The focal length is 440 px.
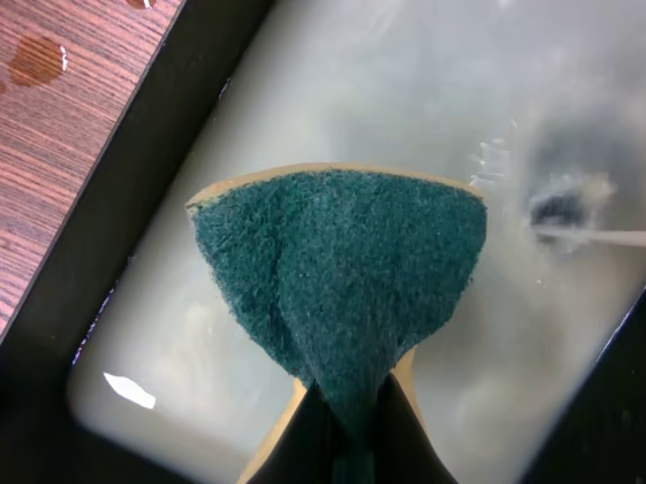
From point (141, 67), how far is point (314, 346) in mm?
125

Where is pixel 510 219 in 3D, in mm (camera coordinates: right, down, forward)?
(70, -8, 157)

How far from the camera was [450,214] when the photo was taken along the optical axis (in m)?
0.081

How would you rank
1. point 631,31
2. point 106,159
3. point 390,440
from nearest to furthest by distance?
1. point 390,440
2. point 106,159
3. point 631,31

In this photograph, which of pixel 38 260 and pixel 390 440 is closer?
pixel 390 440

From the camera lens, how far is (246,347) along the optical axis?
16.3 centimetres

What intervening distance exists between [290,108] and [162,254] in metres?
0.069

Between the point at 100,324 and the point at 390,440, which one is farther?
the point at 100,324

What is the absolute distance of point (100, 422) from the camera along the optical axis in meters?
0.165

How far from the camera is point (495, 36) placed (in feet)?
0.494

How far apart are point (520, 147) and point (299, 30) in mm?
89

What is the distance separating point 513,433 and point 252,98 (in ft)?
0.522

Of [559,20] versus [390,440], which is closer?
[390,440]

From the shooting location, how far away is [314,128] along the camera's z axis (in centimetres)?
15.5

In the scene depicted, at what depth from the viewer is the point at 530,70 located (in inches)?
5.95

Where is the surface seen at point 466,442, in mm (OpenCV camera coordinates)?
(56, 78, 165)

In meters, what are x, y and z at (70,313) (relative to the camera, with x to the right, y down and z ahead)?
(-0.080, 0.023, 0.144)

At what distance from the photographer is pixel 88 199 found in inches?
4.75

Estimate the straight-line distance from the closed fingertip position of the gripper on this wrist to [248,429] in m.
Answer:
0.087

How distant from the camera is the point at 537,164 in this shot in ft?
0.506

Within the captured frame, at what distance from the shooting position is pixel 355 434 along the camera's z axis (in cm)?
8.1

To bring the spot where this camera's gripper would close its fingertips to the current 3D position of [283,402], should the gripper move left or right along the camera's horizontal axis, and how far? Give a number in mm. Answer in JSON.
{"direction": "left", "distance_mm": 21}

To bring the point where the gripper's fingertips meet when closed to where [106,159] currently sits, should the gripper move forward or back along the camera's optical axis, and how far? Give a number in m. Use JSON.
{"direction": "forward", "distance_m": 0.023}

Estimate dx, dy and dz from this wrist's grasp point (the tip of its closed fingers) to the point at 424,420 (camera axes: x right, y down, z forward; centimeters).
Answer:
(3.3, 3.5, 7.0)

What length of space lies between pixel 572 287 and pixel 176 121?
0.151 metres

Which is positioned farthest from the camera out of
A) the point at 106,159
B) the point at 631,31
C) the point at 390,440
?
the point at 631,31

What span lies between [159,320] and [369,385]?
0.105 m
